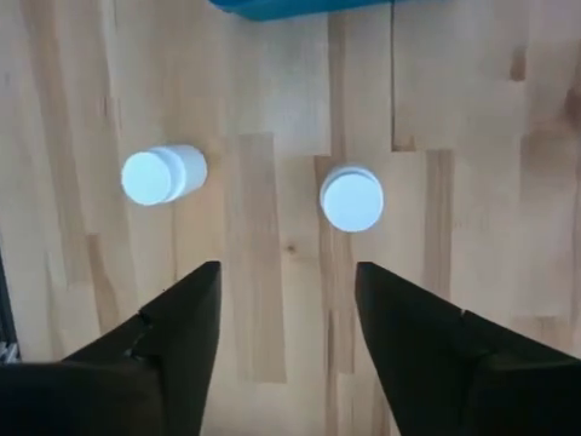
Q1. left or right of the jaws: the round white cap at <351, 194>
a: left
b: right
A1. b

